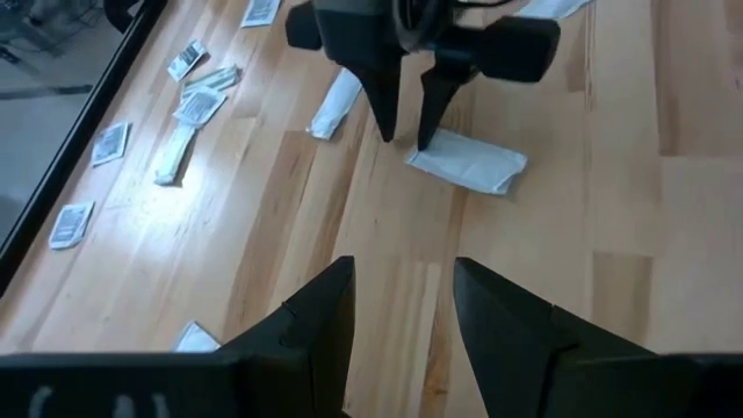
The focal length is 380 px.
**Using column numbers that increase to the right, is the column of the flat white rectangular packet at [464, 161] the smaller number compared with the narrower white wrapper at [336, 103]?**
No.

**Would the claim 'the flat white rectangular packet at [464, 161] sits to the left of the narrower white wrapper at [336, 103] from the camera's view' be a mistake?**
Yes.

